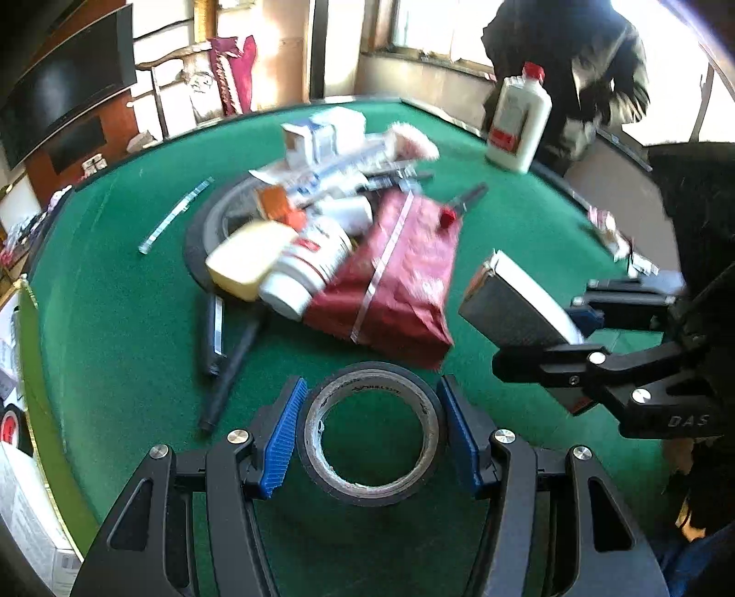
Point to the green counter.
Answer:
(115, 294)

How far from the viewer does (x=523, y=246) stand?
0.248m

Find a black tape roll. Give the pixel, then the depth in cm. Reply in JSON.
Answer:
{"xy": [372, 432], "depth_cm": 14.1}

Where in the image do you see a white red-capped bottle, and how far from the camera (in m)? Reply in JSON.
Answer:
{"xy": [519, 120], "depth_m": 0.295}

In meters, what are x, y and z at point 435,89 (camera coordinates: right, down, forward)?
(0.370, -1.231, 1.178)

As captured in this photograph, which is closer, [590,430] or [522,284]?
[522,284]

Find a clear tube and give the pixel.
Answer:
(174, 212)

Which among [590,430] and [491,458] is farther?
[590,430]

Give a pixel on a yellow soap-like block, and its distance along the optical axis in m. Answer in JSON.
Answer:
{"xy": [248, 261], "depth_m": 0.174}

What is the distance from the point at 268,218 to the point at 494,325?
176 mm

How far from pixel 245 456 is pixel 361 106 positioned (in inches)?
26.29

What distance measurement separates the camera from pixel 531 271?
0.746 feet

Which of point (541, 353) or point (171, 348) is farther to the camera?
point (171, 348)

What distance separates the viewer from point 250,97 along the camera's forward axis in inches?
32.21

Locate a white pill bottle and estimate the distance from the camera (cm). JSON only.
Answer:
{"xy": [308, 271], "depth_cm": 15.7}

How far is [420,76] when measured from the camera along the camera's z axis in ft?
3.904

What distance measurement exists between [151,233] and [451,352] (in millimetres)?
299

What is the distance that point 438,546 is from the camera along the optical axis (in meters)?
0.104

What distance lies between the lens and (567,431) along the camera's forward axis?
0.143 meters

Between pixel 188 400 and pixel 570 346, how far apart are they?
0.201m

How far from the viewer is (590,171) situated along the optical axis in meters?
0.706

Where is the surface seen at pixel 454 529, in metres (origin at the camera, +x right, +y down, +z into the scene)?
(0.045, 0.114, 0.110)

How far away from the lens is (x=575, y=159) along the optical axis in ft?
2.050
